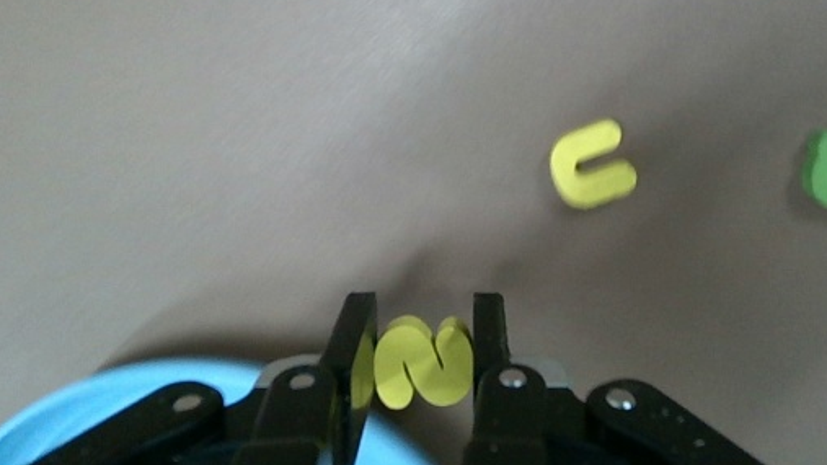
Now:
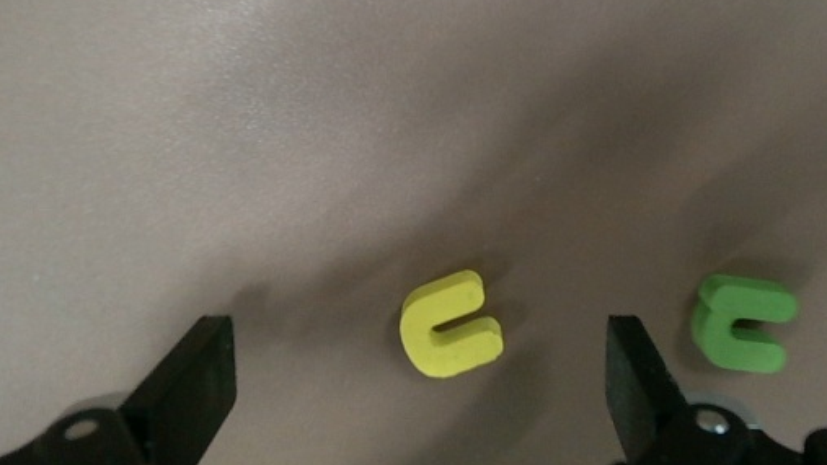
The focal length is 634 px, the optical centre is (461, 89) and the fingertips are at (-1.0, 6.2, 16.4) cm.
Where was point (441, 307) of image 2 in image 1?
[584, 144]
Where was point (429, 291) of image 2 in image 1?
[575, 133]
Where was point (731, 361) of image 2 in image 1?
out of view
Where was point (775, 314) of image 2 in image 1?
out of view
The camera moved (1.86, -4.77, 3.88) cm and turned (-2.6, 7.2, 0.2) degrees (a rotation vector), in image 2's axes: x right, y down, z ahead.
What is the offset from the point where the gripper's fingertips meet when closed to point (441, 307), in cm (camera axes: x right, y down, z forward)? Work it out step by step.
In image 1: (584, 144)
Lens distortion: small
Without the rotation = (584, 144) rotated by (2.6, -7.2, -0.2) degrees = (503, 114)
Parallax in y = 114 − 307 = -193 px
Pixels from centre = 114 − 89 = 25 px
Depth = (focal length × move down − pixels from centre × move ahead) / parallax = (634 × (-4.77) − 25 × 3.88) / (-193) = (-3024.18 − 97) / (-193) = -3121.18 / (-193) = 16.2 cm
Right of the camera = (x − centre x) × depth / focal length = (441 − 461) × 16.2 / 634 = -0.5 cm
Down from the camera = (y − centre y) × depth / focal length = (307 − 89) × 16.2 / 634 = 5.6 cm
Offset = (right, down, depth) − fingertips = (-0.5, 5.6, 16.2) − (-1.0, 6.2, 16.4) = (0.5, -0.6, -0.2) cm
Between the fingers? yes
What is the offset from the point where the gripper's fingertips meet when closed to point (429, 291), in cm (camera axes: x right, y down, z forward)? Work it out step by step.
In image 1: (575, 133)
Lens distortion: small
Without the rotation = (575, 133) rotated by (2.6, -7.2, -0.2) degrees = (494, 103)
Parallax in y = 103 − 291 = -188 px
Pixels from centre = 103 − 89 = 14 px
Depth = (focal length × move down − pixels from centre × move ahead) / parallax = (634 × (-4.77) − 14 × 3.88) / (-188) = (-3024.18 − 54.32) / (-188) = -3078.5 / (-188) = 16.4 cm
Right of the camera = (x − centre x) × depth / focal length = (429 − 461) × 16.4 / 634 = -0.8 cm
Down from the camera = (y − centre y) × depth / focal length = (291 − 89) × 16.4 / 634 = 5.2 cm
Offset = (right, down, depth) − fingertips = (-0.8, 5.2, 16.4) − (-1.0, 6.2, 16.4) = (0.2, -1.0, 0.0) cm
Between the fingers? maybe
